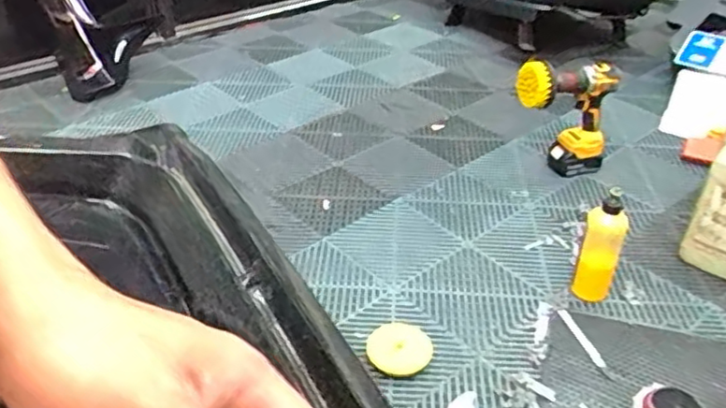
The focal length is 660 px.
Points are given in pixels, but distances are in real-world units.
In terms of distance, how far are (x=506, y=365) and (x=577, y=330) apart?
126 mm

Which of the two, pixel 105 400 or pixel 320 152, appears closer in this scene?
pixel 105 400

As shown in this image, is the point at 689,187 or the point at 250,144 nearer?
the point at 689,187

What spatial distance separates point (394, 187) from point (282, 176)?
0.294 meters

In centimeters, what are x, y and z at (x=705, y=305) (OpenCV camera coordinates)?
(53.0, 15.7, 101.6)

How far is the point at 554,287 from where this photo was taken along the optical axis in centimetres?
108.8

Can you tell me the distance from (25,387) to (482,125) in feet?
4.580

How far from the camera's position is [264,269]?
1.575 feet

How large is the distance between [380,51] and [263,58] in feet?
1.185

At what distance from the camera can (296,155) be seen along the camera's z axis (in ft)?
5.002

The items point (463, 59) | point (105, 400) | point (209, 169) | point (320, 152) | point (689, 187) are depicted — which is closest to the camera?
point (105, 400)

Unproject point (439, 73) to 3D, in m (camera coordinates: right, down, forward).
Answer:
(0.207, -0.354, 1.780)

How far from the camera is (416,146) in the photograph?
1476 mm

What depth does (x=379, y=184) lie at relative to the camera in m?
1.359

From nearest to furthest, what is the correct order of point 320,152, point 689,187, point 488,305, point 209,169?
point 209,169 < point 488,305 < point 689,187 < point 320,152

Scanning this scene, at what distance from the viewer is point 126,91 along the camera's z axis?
5.902 ft

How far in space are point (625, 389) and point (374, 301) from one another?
1.365 feet

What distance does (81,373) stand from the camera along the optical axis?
0.193 meters

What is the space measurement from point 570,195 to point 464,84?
530mm

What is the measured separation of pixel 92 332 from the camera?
20.2 cm

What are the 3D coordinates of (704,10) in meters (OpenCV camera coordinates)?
(0.754, -0.426, 1.448)

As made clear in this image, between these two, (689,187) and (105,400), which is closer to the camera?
(105,400)

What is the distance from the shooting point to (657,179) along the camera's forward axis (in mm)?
1286
